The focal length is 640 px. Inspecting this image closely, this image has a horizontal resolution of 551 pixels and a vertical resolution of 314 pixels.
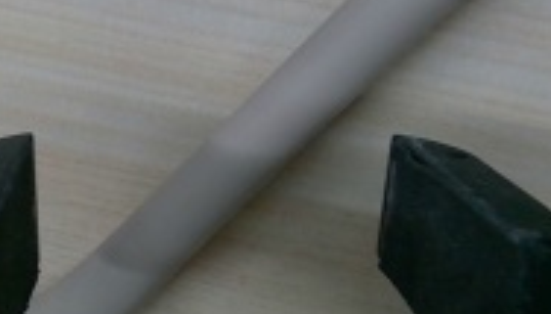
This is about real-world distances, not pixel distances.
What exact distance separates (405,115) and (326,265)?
0.108 feet

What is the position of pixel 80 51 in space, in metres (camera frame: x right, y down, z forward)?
(-0.043, -0.023, 0.134)

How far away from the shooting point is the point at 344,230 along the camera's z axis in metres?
0.129

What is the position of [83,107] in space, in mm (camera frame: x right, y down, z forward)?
(-42, -11, 133)

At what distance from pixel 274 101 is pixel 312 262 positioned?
0.106 feet

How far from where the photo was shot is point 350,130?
13.1 cm

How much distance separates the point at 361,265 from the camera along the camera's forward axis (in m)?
0.128

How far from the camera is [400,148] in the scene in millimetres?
98

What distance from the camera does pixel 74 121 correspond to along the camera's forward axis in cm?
13.3

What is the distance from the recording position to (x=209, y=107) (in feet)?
0.434

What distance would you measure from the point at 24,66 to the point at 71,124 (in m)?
0.018

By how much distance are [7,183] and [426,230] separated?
5.6 cm

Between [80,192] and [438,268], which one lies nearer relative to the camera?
[438,268]

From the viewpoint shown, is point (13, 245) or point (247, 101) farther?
point (247, 101)

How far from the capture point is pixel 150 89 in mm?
133

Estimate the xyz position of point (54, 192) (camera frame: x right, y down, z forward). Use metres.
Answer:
(-0.047, 0.008, 0.131)

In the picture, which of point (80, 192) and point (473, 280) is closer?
point (473, 280)

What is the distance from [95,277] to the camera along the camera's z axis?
12.4 centimetres

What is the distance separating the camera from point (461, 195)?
0.272ft

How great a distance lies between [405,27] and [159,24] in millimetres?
50
